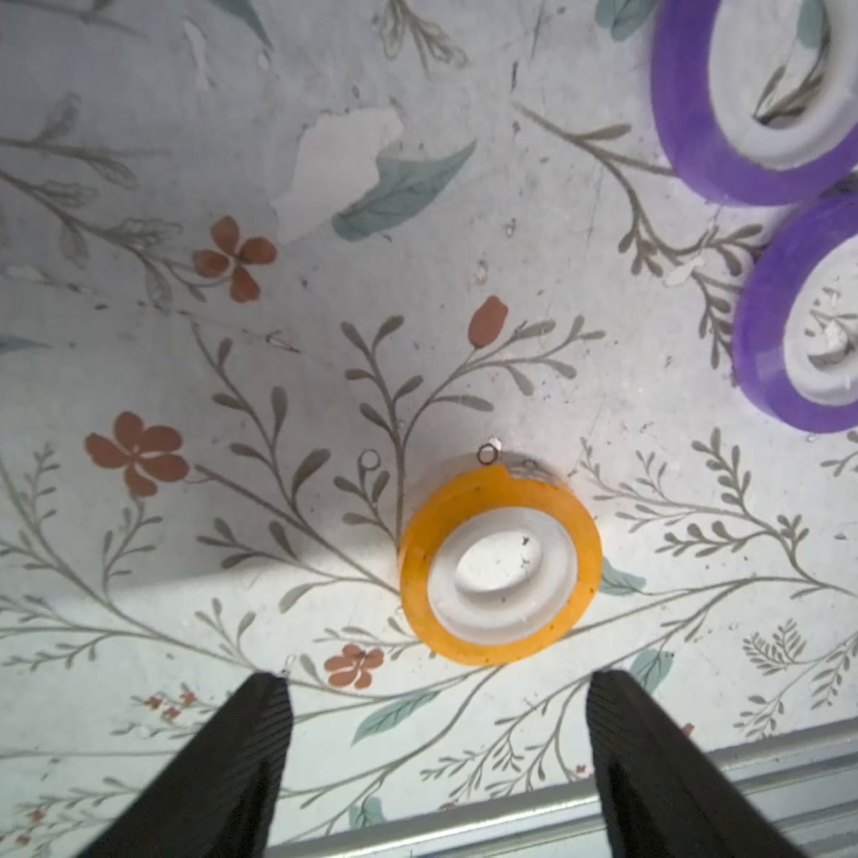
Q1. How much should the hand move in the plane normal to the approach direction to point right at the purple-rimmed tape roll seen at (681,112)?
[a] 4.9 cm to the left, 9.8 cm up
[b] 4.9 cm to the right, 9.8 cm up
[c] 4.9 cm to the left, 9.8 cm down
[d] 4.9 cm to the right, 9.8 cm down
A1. b

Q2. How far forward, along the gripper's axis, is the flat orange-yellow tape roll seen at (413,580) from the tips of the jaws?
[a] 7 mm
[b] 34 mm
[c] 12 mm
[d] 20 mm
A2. b

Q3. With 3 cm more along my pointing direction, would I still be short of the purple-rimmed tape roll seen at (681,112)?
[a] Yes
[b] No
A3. a

